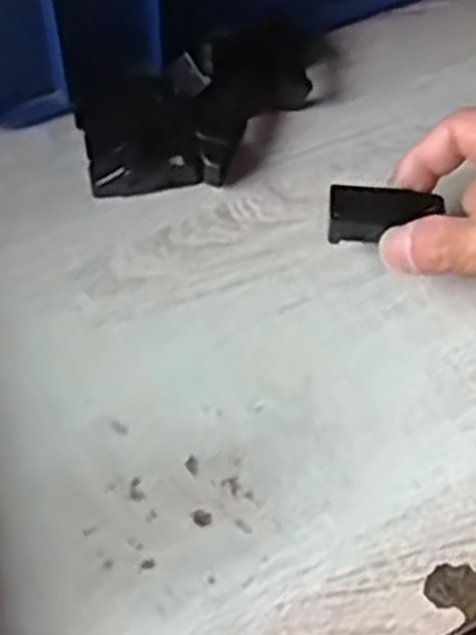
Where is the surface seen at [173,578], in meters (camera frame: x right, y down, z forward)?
(-0.023, 0.093, 0.360)

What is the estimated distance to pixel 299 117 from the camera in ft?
1.54

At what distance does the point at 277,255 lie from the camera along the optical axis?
1.410 ft

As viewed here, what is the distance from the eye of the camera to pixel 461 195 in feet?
1.36

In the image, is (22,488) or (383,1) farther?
(383,1)

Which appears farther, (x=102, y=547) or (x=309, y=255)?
(x=309, y=255)

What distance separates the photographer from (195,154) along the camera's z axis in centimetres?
44.2

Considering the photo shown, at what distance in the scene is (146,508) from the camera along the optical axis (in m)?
0.37

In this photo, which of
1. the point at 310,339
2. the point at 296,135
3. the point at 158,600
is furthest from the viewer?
the point at 296,135

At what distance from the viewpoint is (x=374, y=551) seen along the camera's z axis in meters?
0.37

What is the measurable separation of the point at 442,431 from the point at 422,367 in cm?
2.9

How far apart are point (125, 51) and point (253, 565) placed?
9.40 inches

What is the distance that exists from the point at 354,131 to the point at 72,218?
146 millimetres

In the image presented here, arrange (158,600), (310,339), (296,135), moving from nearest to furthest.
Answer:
(158,600)
(310,339)
(296,135)

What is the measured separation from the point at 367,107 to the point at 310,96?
3.0 cm

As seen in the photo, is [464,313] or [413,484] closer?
[413,484]

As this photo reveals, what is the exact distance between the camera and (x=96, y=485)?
0.38m

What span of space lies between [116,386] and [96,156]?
0.12 meters

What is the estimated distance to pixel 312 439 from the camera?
387 mm

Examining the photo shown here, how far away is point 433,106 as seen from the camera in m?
0.48

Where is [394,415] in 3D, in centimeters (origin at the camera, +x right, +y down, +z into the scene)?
(6.4, 3.9, 39.4)

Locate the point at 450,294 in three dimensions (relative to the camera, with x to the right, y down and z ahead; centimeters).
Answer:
(9.4, -1.1, 42.1)
